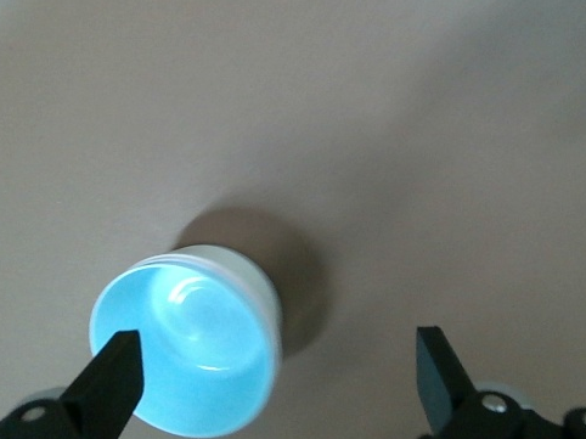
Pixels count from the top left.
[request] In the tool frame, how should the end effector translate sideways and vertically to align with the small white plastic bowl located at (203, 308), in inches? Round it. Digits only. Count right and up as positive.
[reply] -2, -2
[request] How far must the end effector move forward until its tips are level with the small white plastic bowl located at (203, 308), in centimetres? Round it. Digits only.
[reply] 14
